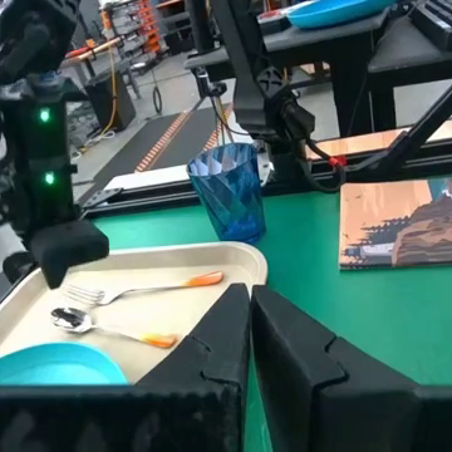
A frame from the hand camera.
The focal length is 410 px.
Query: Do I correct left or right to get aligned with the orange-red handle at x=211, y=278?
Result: left
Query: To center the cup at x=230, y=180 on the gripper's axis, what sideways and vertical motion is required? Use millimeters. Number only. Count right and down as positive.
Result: [9, 54]
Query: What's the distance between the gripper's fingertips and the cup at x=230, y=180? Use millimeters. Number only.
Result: 382
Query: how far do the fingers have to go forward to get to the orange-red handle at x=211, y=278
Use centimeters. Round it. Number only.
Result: 34
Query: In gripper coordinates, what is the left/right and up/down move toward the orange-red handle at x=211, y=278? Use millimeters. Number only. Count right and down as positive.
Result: [-13, 164]
